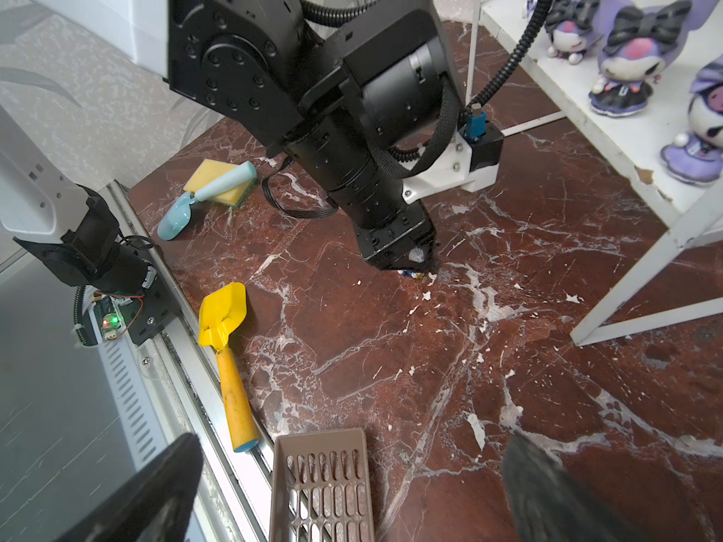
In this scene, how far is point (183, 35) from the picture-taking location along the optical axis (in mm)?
150

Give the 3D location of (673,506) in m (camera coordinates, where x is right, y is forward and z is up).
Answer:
(0.227, 0.233, -0.160)

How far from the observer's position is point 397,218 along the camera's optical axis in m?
0.275

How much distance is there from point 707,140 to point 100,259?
1.727 ft

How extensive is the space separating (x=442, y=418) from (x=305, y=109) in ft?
0.881

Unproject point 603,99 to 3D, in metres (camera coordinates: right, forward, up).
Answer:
(0.154, 0.204, 0.103)

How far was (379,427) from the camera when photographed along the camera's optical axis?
0.296 meters

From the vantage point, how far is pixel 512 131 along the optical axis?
1.469 feet

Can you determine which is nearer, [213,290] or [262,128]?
[262,128]

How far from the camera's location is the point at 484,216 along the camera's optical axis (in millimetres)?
389

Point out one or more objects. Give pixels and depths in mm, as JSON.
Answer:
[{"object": "brown scoop", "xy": [324, 483], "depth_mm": 278}]

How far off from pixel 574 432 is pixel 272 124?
1.066 feet

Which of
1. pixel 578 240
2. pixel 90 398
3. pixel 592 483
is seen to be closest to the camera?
pixel 592 483

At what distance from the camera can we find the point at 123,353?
1.305 ft

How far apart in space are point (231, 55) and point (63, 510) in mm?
458

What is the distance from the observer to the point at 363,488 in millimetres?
272

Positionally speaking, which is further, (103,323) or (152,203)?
(152,203)

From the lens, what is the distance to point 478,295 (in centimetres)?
34.1
